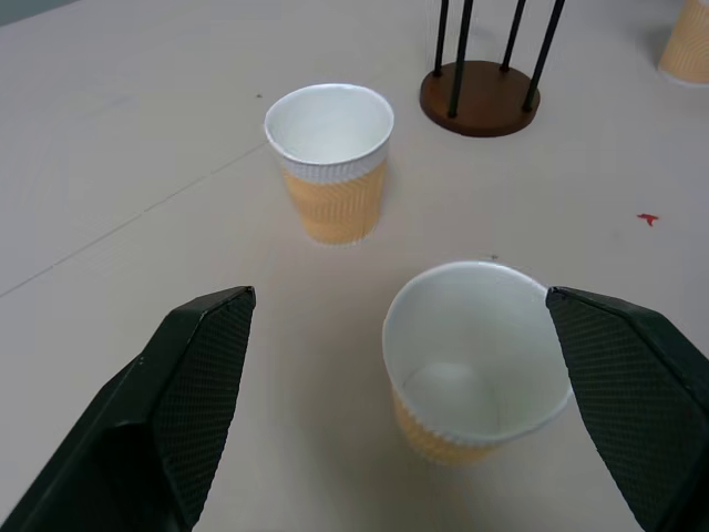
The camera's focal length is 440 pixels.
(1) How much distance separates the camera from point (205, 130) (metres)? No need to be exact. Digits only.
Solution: 0.39
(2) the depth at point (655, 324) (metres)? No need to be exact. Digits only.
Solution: 0.07
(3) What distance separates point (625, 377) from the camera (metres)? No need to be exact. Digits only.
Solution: 0.07
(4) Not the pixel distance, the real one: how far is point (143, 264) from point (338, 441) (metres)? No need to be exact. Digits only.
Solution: 0.19
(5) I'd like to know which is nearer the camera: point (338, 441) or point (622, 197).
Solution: point (338, 441)
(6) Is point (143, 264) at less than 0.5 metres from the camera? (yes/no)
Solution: Yes
